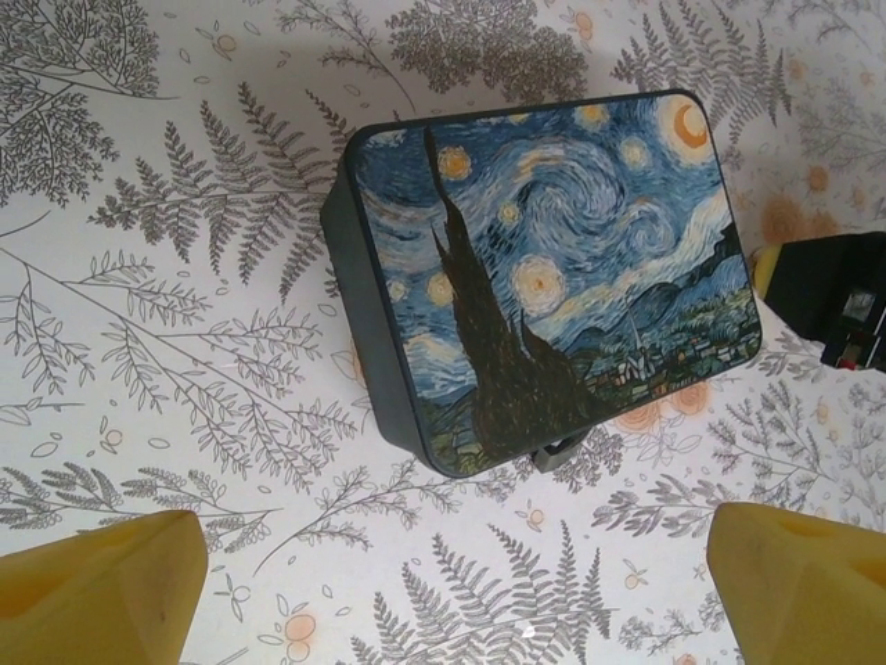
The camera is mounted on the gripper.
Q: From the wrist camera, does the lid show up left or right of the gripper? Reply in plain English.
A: Compared with the jaws, the lid is off to the right.
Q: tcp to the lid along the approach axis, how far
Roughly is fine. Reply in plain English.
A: Projected onto the approach axis, the distance from the fingertips to the lid comes to 5 inches.
